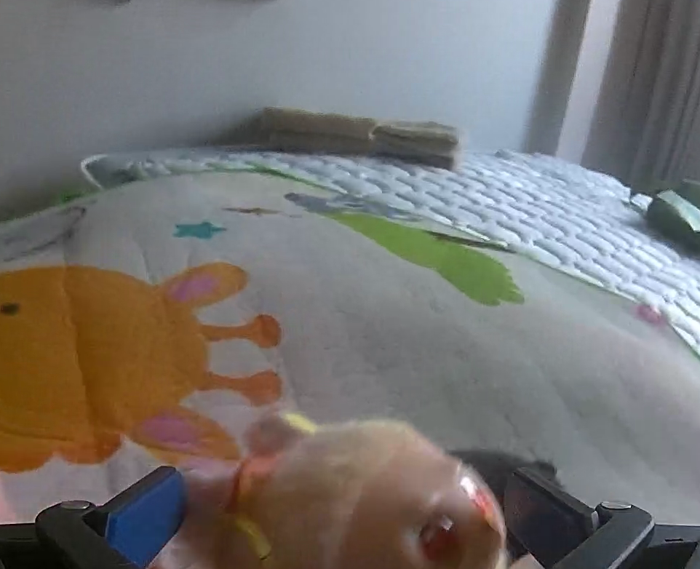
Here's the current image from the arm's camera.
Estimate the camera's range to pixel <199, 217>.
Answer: 48cm
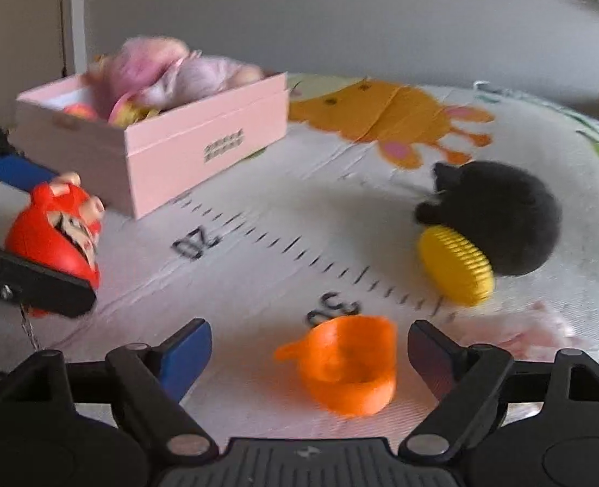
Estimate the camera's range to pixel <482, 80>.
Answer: 99cm
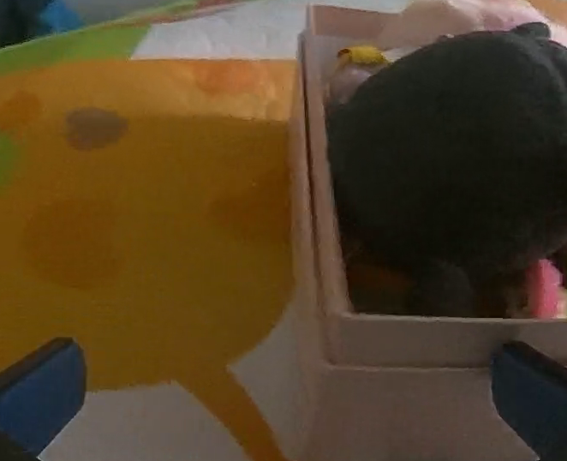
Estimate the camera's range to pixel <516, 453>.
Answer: 17cm
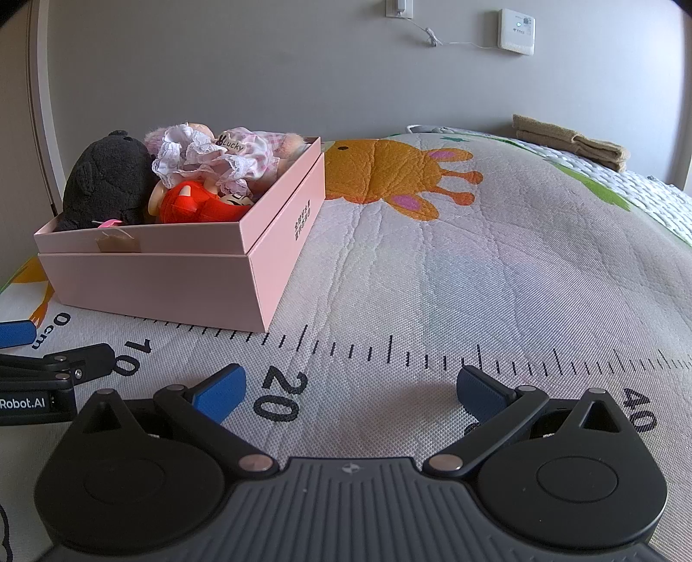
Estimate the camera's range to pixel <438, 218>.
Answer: 30cm
